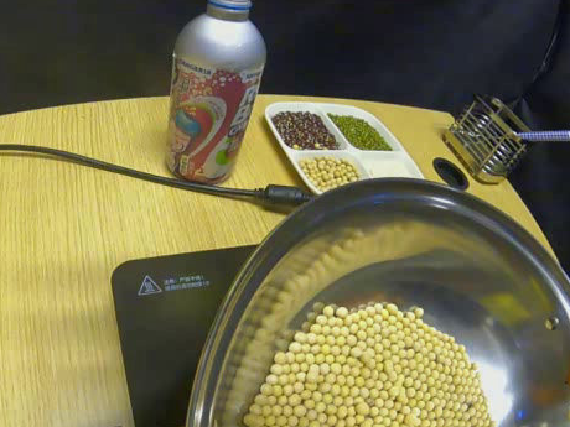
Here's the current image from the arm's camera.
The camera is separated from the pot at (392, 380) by 20 cm.
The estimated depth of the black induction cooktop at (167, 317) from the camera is 21 cm.
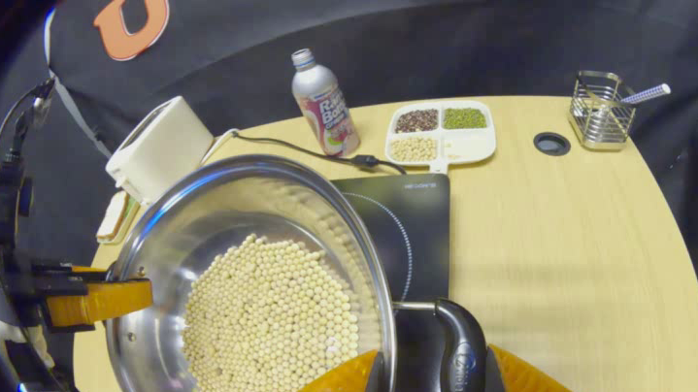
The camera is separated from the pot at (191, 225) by 24 cm.
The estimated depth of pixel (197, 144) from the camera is 59 cm.
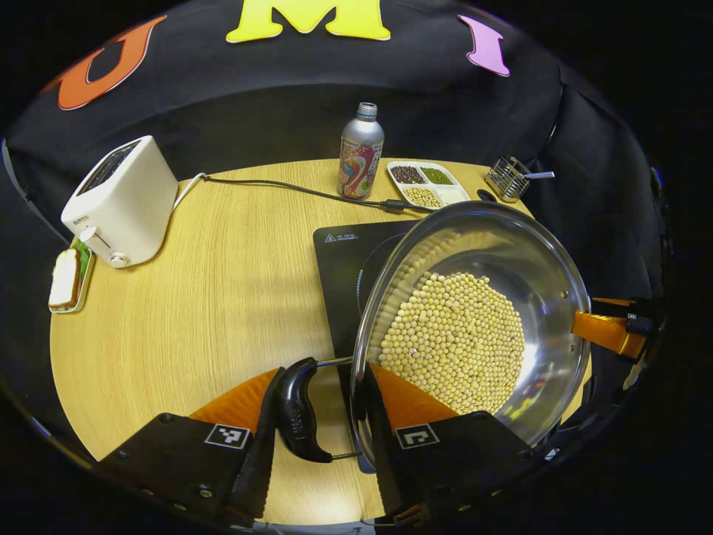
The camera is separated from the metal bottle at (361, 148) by 26 cm.
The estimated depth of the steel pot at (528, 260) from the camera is 19 cm.
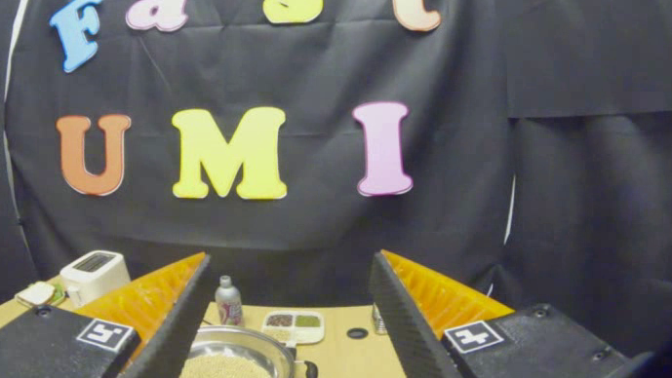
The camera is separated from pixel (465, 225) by 87 cm.
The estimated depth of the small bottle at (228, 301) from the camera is 65 cm.
